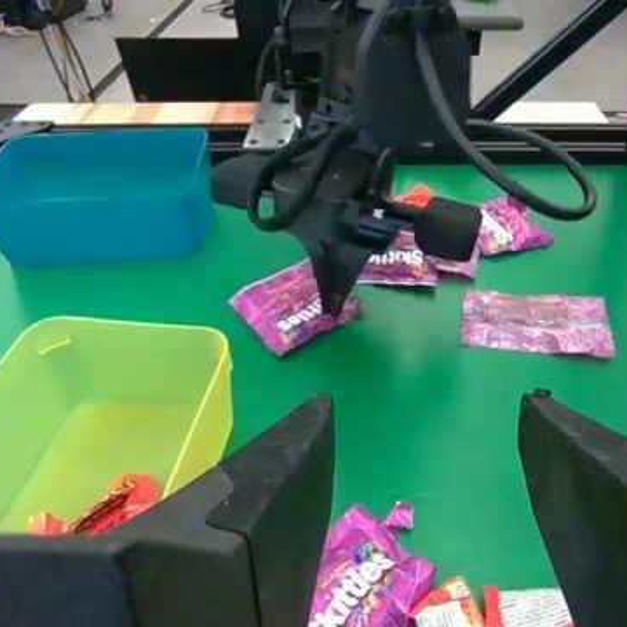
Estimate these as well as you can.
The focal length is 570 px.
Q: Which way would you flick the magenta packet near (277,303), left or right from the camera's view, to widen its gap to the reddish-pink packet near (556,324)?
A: left
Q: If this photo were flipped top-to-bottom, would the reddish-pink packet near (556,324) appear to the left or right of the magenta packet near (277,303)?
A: right
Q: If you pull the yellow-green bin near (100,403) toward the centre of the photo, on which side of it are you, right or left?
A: right
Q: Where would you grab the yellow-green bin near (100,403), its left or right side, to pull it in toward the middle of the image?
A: right
